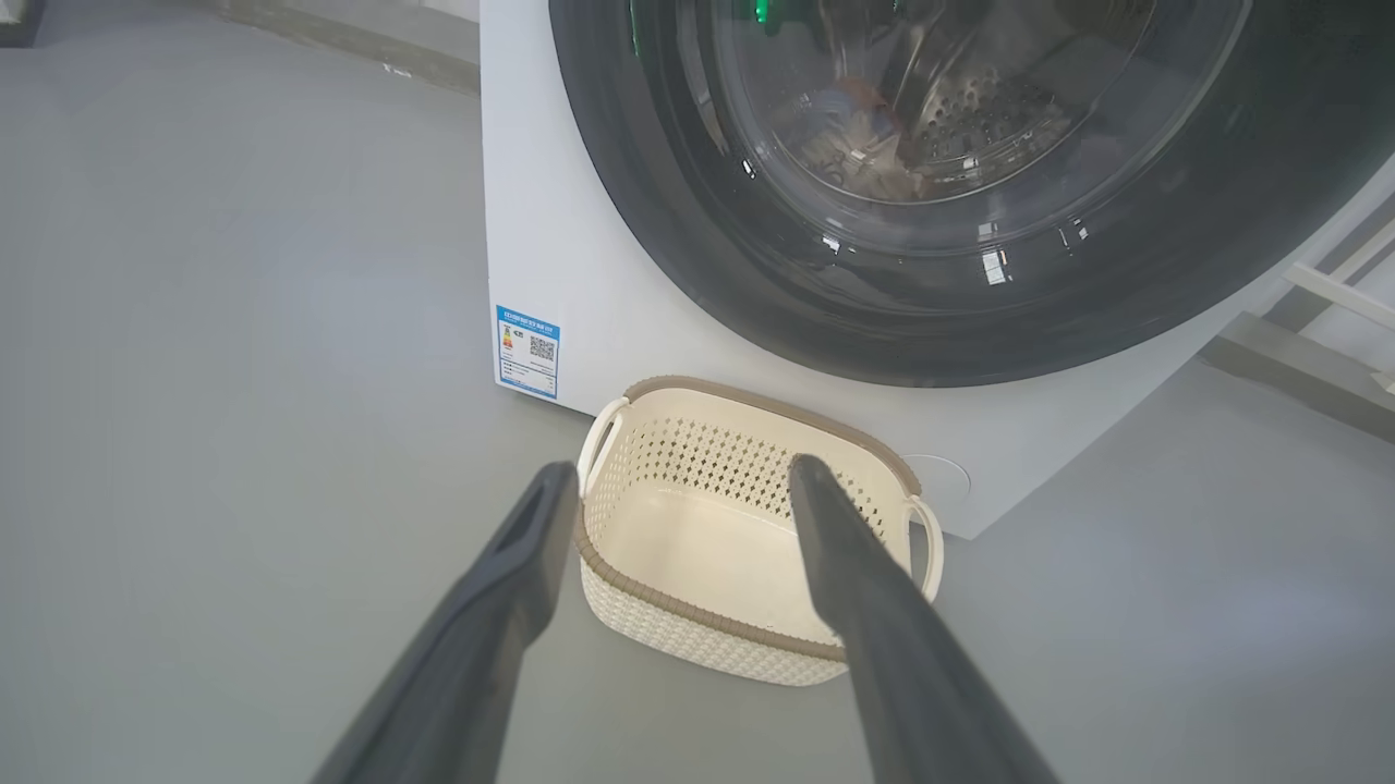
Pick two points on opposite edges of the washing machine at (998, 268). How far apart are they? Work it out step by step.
Real size ≈ 56.0 cm
Edge pixels: (489, 268), (1281, 268)
Size in the image = 1281 - 489 = 792 px
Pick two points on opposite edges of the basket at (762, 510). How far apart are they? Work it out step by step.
Real size ≈ 23.0 cm
Edge pixels: (714, 668), (794, 407)
Size in the image = √((794 - 714)² + (668 - 407)²) = 273 px
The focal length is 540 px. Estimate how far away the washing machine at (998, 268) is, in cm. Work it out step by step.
Depth = focal length · real size / size in the image = 540 · 56.0 / 792 = 38.2 cm
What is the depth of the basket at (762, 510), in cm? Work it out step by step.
Depth = focal length · real size / size in the image = 540 · 23.0 / 273 = 45.5 cm
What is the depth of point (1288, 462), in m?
0.931
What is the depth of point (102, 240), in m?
0.605
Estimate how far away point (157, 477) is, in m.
0.437
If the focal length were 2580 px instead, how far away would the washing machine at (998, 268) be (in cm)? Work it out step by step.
Depth = focal length · real size / size in the image = 2580 · 56.0 / 792 = 182.4 cm
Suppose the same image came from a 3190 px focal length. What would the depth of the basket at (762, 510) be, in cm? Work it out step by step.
Depth = focal length · real size / size in the image = 3190 · 23.0 / 273 = 268.8 cm
